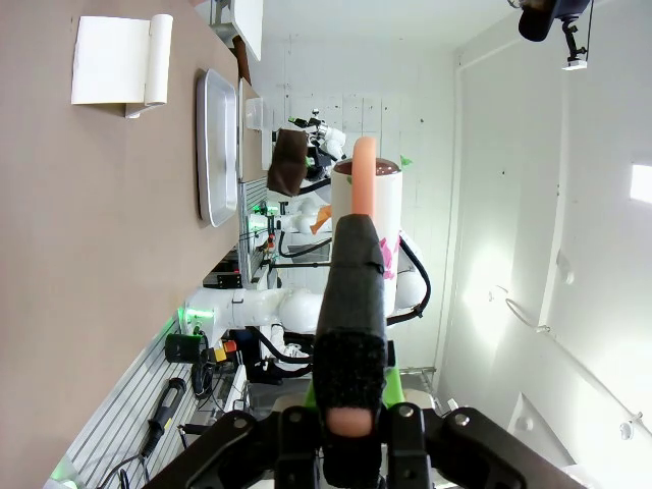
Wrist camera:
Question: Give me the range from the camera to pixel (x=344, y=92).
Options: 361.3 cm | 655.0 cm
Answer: 361.3 cm

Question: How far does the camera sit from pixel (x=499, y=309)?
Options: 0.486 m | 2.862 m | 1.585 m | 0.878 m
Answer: 2.862 m

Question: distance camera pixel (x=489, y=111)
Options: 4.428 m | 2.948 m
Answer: 2.948 m

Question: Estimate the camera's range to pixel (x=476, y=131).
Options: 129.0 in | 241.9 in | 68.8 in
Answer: 129.0 in

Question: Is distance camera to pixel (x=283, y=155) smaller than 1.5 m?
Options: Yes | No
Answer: Yes

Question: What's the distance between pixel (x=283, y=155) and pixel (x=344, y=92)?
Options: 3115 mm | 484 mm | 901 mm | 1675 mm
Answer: 3115 mm

